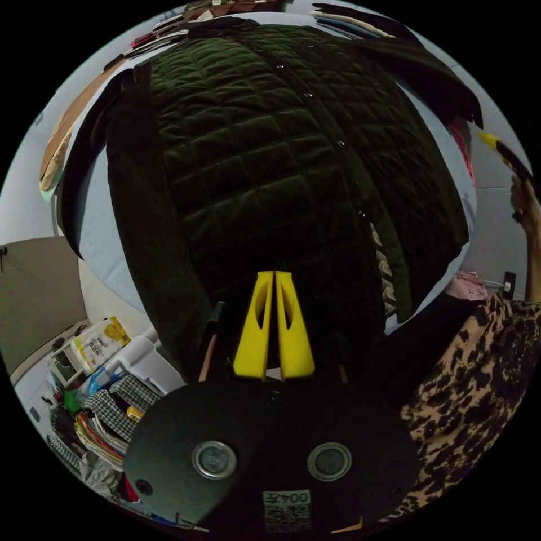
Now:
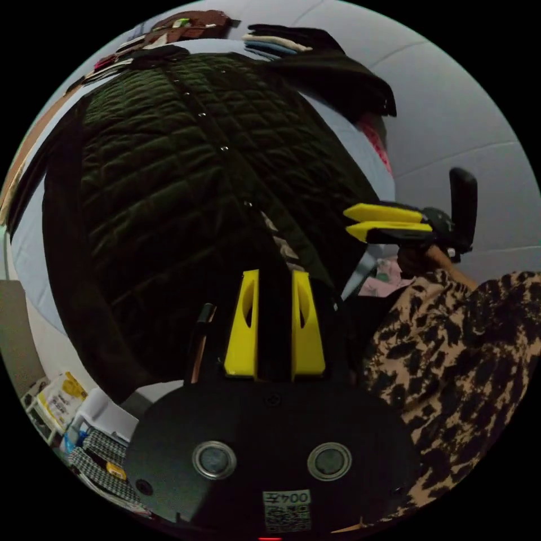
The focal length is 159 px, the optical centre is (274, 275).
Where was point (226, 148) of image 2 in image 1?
[342, 143]
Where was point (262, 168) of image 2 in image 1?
[376, 173]
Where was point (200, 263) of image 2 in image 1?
[312, 269]
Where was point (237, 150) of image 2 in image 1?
[353, 148]
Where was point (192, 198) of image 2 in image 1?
[309, 198]
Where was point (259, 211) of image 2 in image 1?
[369, 222]
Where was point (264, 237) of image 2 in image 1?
[370, 250]
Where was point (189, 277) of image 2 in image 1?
[299, 280]
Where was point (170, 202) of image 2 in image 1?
[285, 199]
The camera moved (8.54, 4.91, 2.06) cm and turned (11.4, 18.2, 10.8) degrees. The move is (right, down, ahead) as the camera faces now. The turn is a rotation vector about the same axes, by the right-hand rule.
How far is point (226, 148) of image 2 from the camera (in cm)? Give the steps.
In image 1: (342, 143)
Lens distortion: too large to triangulate
Estimated depth: about 22.0 cm
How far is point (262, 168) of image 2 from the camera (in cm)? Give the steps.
In image 1: (376, 173)
Lens distortion: too large to triangulate
Estimated depth: about 24.8 cm
